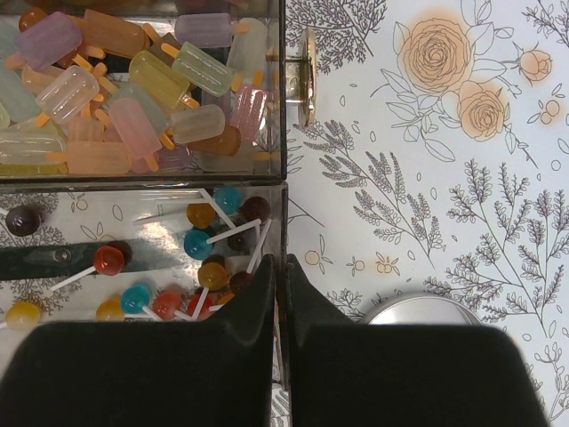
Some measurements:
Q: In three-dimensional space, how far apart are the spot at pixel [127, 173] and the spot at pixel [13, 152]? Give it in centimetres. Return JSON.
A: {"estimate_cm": 5.2}
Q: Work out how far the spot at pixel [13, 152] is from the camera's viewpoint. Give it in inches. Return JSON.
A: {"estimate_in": 6.2}
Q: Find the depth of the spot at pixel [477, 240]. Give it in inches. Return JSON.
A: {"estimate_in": 7.9}
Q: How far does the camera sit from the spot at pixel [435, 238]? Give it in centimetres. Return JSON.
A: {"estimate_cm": 19.9}
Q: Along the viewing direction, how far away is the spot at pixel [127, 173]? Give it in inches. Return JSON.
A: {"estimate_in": 6.4}
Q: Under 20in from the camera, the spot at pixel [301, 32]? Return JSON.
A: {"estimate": true}
